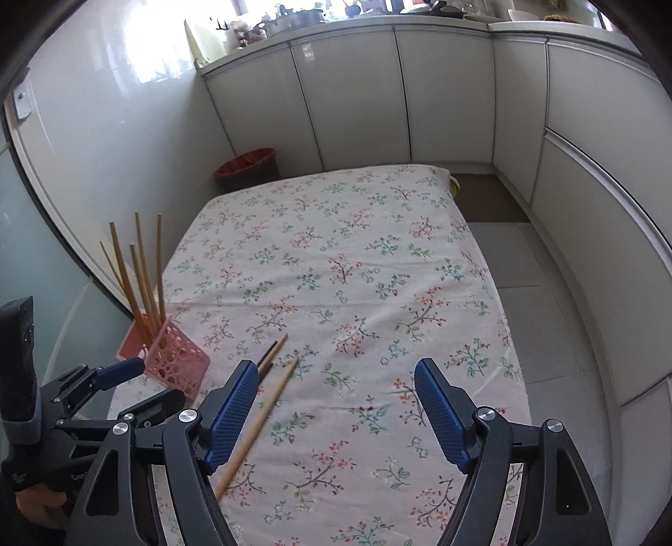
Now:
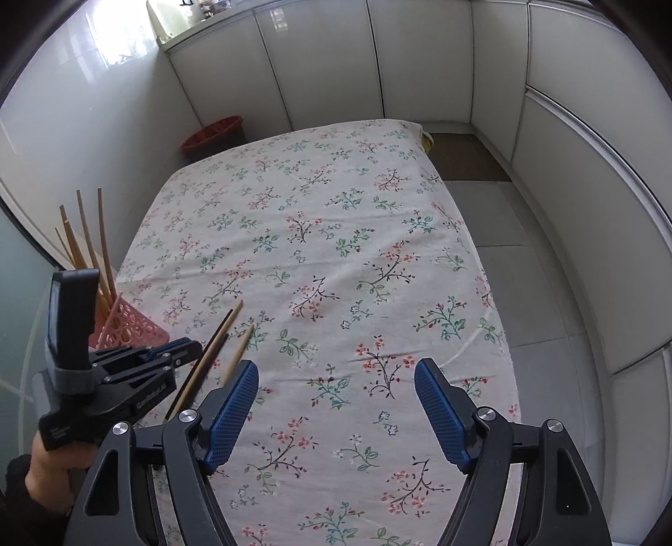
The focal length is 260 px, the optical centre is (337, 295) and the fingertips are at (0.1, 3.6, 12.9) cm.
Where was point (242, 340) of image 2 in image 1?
[287, 370]
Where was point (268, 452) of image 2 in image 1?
[308, 472]
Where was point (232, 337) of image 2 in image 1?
[276, 366]
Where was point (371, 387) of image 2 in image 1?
[405, 416]
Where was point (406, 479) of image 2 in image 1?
[432, 496]
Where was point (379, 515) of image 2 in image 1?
[407, 528]
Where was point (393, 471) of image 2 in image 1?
[422, 489]
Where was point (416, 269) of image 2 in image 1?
[447, 313]
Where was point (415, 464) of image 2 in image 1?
[441, 482]
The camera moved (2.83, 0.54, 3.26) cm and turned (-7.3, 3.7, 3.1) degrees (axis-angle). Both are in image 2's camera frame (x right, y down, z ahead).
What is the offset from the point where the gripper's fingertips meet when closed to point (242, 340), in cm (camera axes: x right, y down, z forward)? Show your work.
Match in image 1: (287, 370)
Lens distortion: too large to triangulate
Depth by eye ~ 26.1 cm
Right of the camera ~ -10.1 cm
Down from the camera ~ 4.8 cm
From the fingertips = (right, down, depth) - fingertips = (-10.1, 4.8, 26.1) - (0.1, 3.6, 12.9) = (-10.2, 1.2, 13.2) cm
Between the fingers? no
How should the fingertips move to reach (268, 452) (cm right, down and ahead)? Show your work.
Match in image 1: (308, 472)
Lens distortion: too large to triangulate
Depth by eye ~ 19.9 cm
Right of the camera ~ -6.2 cm
Down from the camera ~ 14.3 cm
From the fingertips = (right, down, depth) - fingertips = (-6.2, 14.3, 19.9) - (0.1, 3.6, 12.9) = (-6.3, 10.7, 7.0) cm
Between the fingers? no
